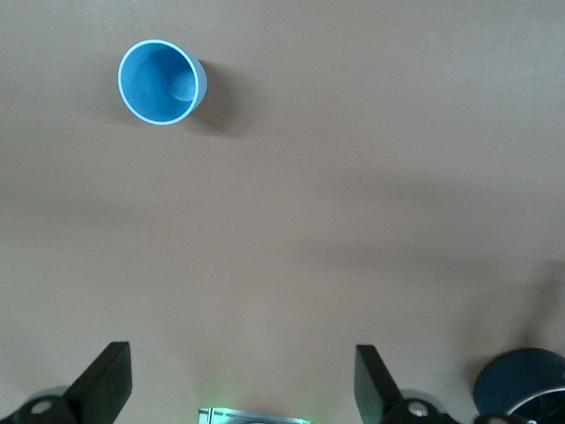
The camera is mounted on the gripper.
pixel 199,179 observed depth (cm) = 50.4
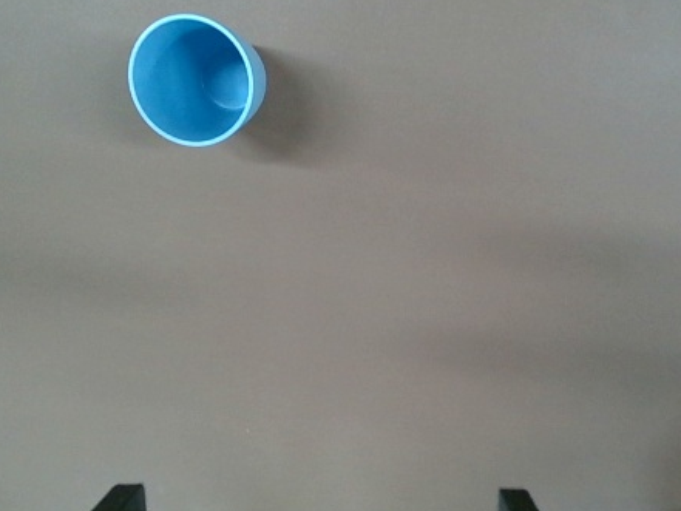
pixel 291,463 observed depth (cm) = 58.2
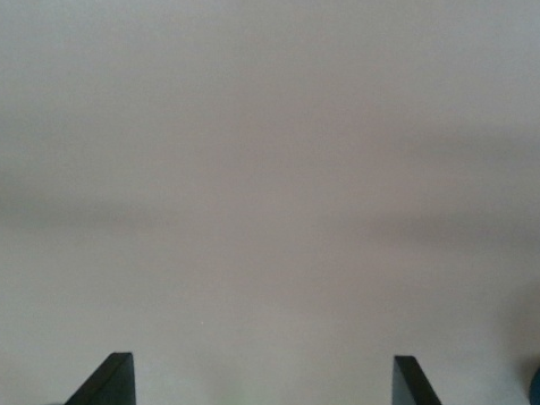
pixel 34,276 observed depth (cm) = 59.1
